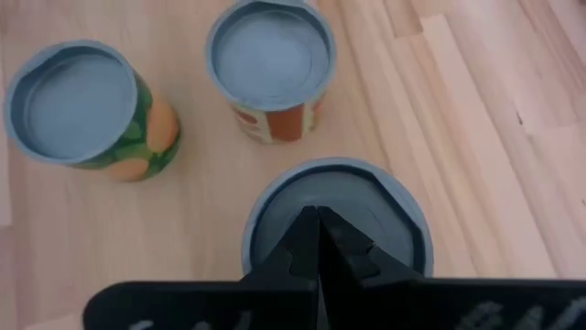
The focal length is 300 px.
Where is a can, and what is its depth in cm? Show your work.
Location: (88, 120)
Endpoints: (80, 167), (110, 46)
Span in the image = √((110 - 80)² + (167 - 46)²) = 125 px
True span ≈ 6.3 cm
Distance from the camera = focal length × true span / span in the image = 300 × 6.3 / 125 = 15.1 cm
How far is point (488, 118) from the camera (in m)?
0.245
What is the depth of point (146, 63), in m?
0.257
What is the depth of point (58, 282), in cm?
22.3
